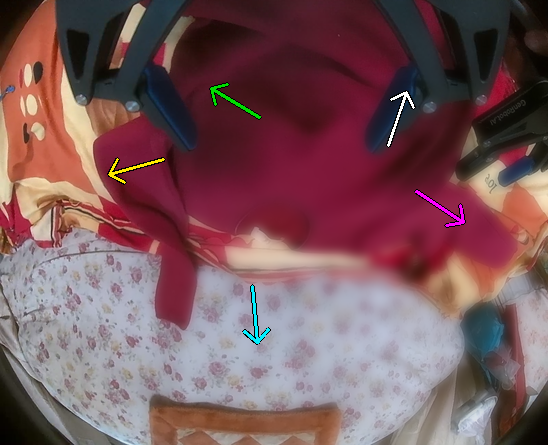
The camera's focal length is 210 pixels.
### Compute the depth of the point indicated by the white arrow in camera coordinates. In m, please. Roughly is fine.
About 0.06 m.

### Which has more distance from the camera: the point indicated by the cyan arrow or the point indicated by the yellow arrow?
The point indicated by the cyan arrow.

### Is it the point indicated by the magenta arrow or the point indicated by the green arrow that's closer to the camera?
The point indicated by the green arrow.

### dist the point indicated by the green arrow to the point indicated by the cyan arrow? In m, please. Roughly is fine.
About 0.38 m.

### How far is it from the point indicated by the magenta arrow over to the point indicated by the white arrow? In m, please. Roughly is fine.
About 0.38 m.

